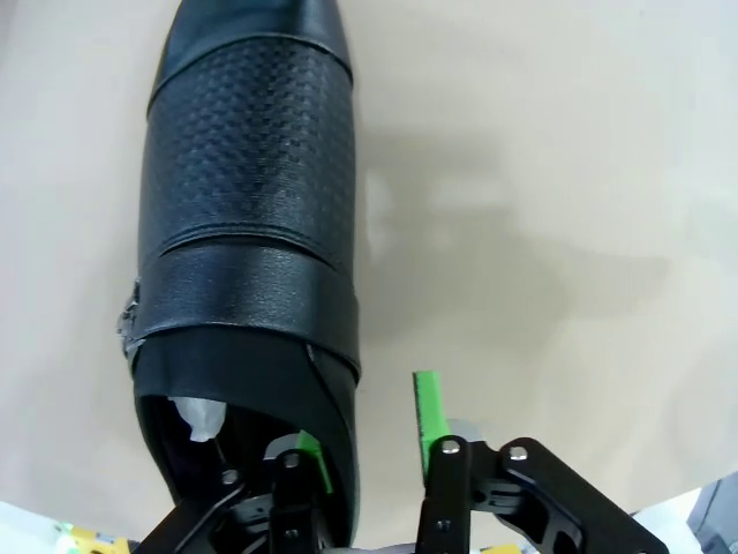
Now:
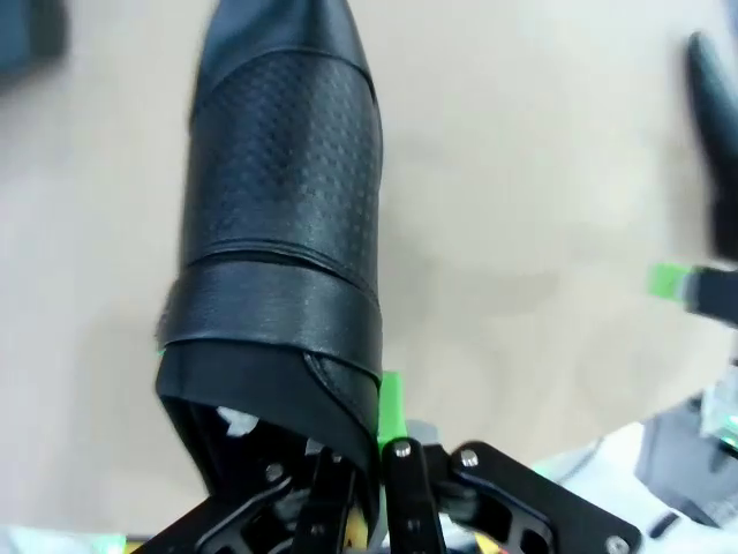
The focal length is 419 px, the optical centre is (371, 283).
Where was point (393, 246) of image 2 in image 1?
[424, 171]
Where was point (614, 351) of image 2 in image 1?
[719, 382]
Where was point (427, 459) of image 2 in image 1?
on the gripper
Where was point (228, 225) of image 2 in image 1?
moved
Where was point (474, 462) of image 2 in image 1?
on the gripper
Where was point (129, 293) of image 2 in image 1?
[39, 216]
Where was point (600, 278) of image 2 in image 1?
[723, 275]
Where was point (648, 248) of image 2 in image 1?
out of view
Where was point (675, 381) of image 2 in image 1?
out of view
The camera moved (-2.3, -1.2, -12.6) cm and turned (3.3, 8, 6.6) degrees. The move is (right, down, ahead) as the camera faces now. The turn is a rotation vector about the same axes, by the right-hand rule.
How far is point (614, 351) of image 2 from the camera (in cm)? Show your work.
Same point in image 1: (719, 382)
Lens distortion: too large to triangulate
Depth ≈ 37.6 cm
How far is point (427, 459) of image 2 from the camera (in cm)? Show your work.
Same point in image 1: it moves with the camera, so can't triangulate
Depth ≈ 10.1 cm
